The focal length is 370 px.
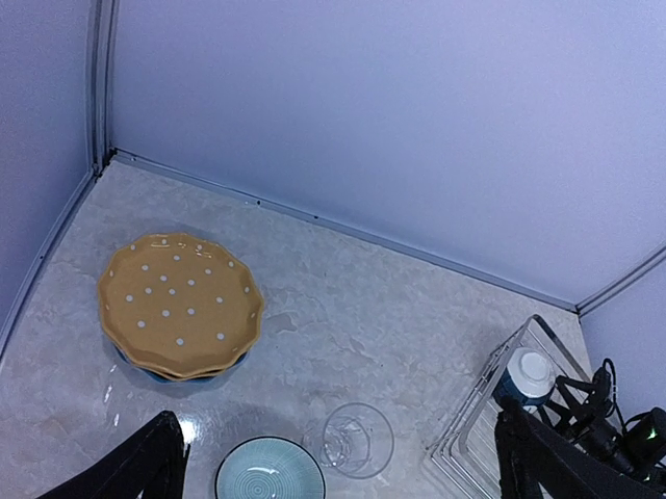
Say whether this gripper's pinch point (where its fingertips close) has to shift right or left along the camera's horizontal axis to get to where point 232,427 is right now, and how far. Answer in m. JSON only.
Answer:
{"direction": "left", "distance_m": 0.118}

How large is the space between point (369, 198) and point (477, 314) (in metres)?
0.30

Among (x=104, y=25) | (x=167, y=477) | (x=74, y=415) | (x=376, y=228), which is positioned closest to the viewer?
(x=167, y=477)

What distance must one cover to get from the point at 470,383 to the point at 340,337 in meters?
0.24

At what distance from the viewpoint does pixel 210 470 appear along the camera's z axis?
33.9 centimetres

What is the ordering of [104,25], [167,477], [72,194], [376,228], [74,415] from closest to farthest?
[167,477]
[74,415]
[104,25]
[72,194]
[376,228]

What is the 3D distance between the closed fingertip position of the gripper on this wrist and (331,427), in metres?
0.37

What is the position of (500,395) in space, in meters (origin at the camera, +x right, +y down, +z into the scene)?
(0.272, 0.239, 0.531)

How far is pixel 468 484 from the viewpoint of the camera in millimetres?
441

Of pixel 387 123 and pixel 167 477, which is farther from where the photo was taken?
pixel 387 123

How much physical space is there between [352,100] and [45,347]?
50.1 cm

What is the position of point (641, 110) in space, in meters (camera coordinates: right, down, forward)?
(0.493, -0.224, 0.413)

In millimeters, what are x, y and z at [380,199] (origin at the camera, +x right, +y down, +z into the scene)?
(77, -86, 609)

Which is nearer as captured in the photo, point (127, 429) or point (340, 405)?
point (127, 429)

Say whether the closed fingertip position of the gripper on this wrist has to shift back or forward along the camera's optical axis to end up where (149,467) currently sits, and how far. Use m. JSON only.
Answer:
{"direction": "back", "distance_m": 0.021}

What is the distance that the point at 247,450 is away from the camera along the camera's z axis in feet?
1.07

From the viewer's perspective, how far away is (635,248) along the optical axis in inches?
26.57

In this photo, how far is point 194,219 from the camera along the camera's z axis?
518mm

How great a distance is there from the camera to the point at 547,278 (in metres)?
0.78

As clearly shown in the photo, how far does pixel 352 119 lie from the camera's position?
1.613 feet

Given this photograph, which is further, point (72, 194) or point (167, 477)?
point (72, 194)

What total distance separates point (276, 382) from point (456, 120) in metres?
0.43

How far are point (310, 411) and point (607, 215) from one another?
66.6 cm

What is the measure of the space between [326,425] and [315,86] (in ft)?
1.43

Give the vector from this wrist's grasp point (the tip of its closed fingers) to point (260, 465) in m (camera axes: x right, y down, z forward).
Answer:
(-0.078, 0.174, 0.240)

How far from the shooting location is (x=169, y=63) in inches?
16.53

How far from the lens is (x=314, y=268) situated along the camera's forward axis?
1.841ft
